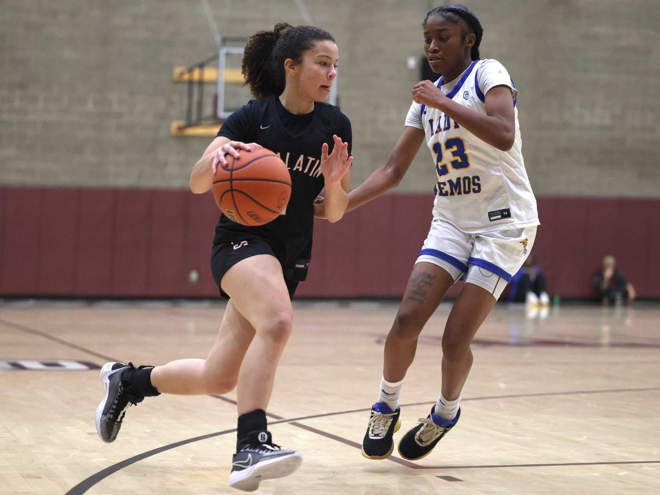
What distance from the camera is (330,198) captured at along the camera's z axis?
6.60 m

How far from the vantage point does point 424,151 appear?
30.7 meters

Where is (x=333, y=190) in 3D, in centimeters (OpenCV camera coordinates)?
(2, -22, 656)

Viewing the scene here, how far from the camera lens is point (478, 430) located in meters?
8.53

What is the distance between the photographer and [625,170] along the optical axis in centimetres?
3312

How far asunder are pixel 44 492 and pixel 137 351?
9155 mm

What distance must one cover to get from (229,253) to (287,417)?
2.79 m

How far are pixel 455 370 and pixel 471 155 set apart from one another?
0.92 m

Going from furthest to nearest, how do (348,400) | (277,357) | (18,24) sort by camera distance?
(18,24), (348,400), (277,357)

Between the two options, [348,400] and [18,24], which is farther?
[18,24]

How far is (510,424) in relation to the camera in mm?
8873

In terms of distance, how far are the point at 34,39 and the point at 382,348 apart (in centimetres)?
1357

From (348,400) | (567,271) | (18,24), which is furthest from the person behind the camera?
(567,271)

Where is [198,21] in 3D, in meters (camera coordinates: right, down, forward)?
(-2.29, -3.94, 29.36)

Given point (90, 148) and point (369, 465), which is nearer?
point (369, 465)

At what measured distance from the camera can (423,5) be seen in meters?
31.0

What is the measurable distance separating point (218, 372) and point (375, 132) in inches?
965

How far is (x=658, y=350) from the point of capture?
17.0 meters

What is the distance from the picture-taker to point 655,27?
1295 inches

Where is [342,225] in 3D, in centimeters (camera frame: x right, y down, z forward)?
(23, -40, 3075)

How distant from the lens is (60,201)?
2840 centimetres

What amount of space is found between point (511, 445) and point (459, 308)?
3.55 feet

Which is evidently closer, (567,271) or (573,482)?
(573,482)
